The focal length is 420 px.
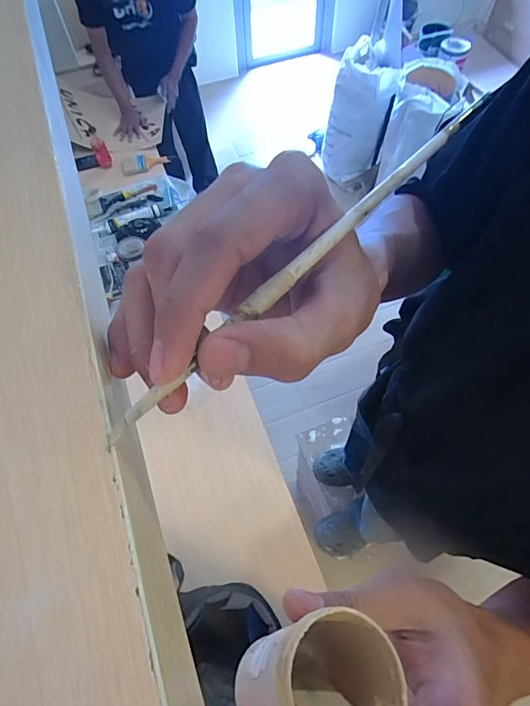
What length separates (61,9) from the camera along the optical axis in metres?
1.815

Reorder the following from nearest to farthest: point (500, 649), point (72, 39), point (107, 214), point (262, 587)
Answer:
point (500, 649), point (262, 587), point (107, 214), point (72, 39)

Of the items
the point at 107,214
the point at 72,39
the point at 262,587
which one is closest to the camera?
the point at 262,587

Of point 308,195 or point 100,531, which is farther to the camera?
point 308,195

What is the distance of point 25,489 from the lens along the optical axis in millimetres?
118

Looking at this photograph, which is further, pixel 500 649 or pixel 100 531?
pixel 500 649

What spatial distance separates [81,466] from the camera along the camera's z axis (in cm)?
12.1

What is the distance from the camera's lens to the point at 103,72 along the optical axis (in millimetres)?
1963

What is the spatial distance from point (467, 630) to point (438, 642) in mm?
22

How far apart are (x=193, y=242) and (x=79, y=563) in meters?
0.094

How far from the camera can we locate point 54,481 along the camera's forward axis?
4.68 inches

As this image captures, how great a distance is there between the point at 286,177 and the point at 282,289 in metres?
0.037

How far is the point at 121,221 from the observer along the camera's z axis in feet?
5.126

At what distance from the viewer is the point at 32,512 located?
0.377ft

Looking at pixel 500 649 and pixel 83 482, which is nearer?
pixel 83 482

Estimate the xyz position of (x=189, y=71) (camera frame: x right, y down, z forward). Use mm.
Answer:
(-365, -1357, 1999)

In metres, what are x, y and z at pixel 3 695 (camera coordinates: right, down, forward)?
(-0.060, 0.079, 0.096)

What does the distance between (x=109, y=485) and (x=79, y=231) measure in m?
1.650

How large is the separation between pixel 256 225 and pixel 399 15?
2666 mm

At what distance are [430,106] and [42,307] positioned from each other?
7.221 feet

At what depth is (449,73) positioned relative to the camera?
185.9cm

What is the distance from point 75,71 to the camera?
6.678 ft

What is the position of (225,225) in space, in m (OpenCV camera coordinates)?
(-0.012, -0.039, 0.126)
